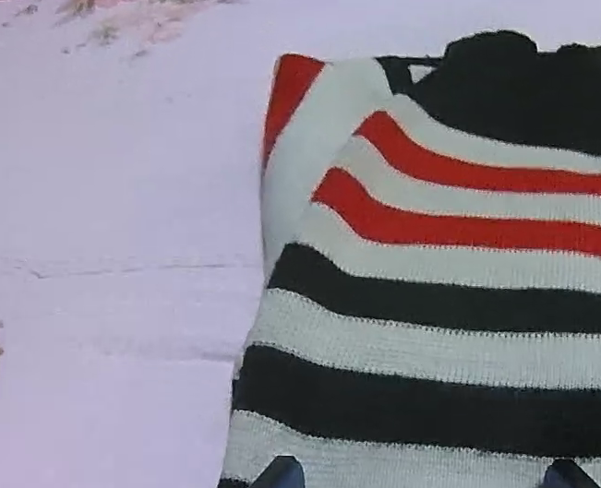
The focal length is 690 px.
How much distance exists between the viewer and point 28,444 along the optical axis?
0.173 meters

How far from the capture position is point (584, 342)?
0.173m

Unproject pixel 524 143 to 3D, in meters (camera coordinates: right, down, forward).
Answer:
(0.084, -0.039, 0.250)

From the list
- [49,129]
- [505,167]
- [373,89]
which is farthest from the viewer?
[49,129]

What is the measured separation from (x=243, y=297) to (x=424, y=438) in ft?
0.240

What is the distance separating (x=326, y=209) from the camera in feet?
0.711

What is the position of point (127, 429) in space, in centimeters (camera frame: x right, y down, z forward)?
(-4.6, 4.7, 17.3)

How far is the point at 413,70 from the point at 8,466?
230 millimetres

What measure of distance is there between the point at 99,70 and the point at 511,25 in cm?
23.6

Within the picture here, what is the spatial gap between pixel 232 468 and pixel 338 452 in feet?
0.083

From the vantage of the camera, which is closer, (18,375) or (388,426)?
(388,426)

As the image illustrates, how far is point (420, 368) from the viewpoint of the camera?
0.172 meters

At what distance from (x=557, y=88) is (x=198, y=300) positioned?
0.179 meters

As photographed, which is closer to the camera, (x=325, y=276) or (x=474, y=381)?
(x=474, y=381)

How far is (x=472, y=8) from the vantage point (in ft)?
1.259

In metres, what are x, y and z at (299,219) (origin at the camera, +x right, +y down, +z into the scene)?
(0.000, -0.008, 0.222)

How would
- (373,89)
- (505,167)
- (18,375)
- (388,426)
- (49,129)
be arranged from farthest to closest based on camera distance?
(49,129), (373,89), (505,167), (18,375), (388,426)

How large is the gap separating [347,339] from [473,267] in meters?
0.047

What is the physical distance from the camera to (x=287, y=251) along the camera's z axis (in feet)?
0.664

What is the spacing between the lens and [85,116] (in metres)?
0.336

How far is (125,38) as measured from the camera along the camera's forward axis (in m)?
0.426

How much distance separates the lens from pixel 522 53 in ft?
0.996
